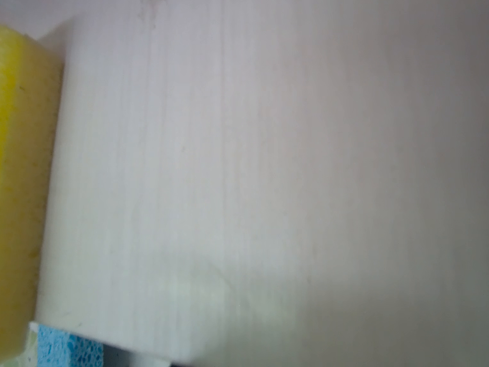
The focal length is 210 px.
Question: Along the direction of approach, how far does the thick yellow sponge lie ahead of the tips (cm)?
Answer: ~3.7 cm

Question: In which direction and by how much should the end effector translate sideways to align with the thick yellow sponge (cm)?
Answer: 10.5 cm left

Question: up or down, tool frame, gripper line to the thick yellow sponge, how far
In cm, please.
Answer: 8.5 cm up

